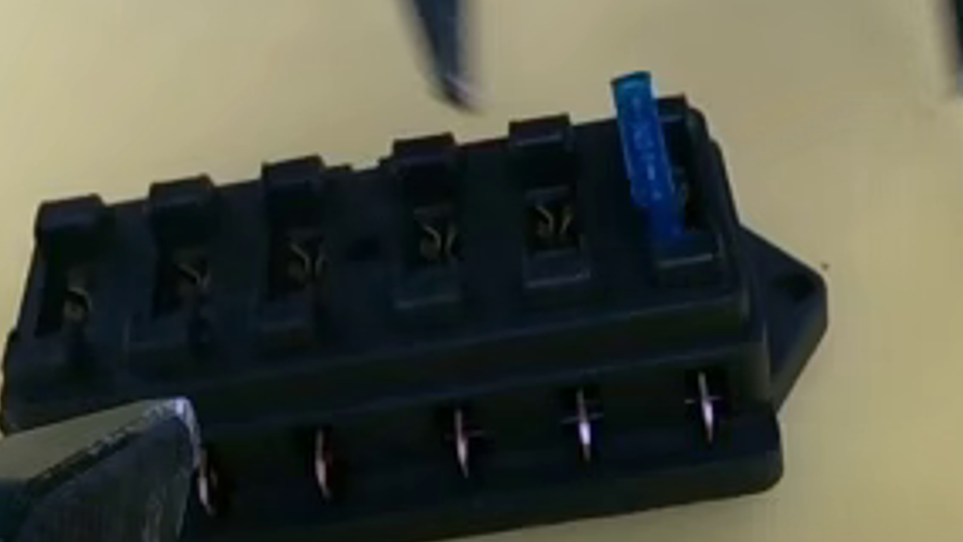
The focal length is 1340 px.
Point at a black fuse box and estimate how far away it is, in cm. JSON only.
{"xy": [428, 343], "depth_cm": 15.1}
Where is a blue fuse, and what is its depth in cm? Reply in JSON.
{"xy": [652, 188], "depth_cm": 15.3}
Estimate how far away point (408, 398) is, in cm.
15.4
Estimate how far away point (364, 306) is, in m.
0.157
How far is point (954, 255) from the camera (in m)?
0.182
